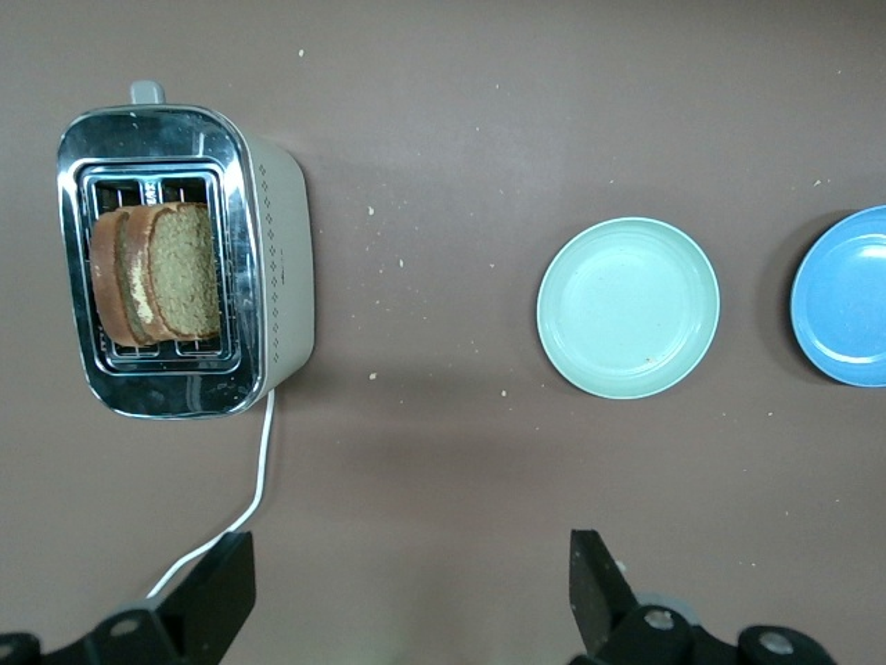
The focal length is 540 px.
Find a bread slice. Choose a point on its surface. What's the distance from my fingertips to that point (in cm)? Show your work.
Where the fingertips would meet: pixel (413, 541), depth ~ 16.4 cm
Bread slice: pixel (115, 305), depth ~ 38.2 cm
Forward = object depth - fingertip depth = 38.2 - 16.4 = 21.8 cm
Right of the fingertips ~ -22.8 cm
Down from the fingertips ~ -8.6 cm
Straight-line distance = sqrt(forward**2 + right**2 + down**2) = sqrt(21.8**2 + (-22.8)**2 + (-8.6)**2) = 32.7 cm
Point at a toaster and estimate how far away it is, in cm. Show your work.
Pixel: (148, 151)
Edge pixels: (174, 105), (202, 417)
Size in the image = sqrt((202 - 174)**2 + (417 - 105)**2) = 313 px
Physical size ~ 24.4 cm
Distance = focal length * physical size / size in the image = 540 * 24.4 / 313 = 42.1 cm
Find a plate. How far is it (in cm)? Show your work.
Pixel: (629, 294)
Edge pixels: (537, 308), (719, 308)
Size in the image = 719 - 537 = 182 px
Physical size ~ 19.8 cm
Distance = focal length * physical size / size in the image = 540 * 19.8 / 182 = 58.7 cm
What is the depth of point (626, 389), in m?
0.604
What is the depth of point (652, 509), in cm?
64.4
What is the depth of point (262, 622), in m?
0.677
